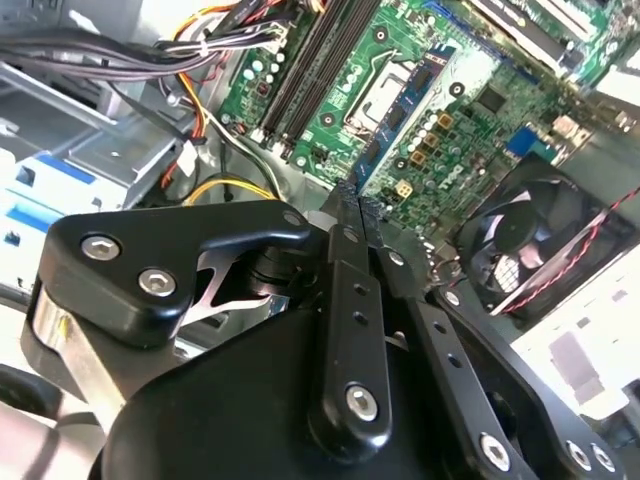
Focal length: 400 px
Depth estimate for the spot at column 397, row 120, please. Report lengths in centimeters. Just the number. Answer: 17.4
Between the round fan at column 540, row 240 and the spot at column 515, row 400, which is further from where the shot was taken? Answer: round fan at column 540, row 240
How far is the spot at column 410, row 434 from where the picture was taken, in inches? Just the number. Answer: 2.7
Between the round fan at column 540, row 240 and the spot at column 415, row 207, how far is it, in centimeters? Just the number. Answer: 13.4
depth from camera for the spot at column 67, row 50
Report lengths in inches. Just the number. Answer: 8.0
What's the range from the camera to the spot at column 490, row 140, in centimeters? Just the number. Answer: 33.6
